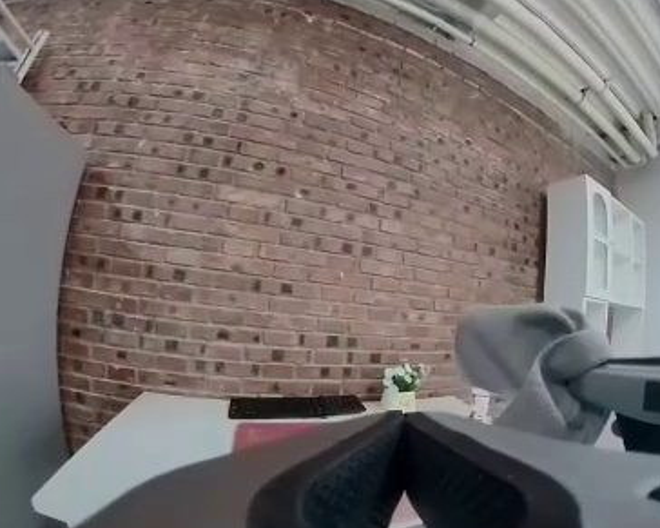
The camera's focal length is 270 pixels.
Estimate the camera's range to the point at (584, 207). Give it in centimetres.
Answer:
99.8 cm
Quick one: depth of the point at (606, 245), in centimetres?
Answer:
99.7 cm
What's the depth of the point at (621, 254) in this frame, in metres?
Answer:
1.061 m
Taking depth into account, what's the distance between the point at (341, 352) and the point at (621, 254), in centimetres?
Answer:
174.2 cm
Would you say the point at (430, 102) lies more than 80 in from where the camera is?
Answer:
no
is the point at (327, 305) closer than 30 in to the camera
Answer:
no
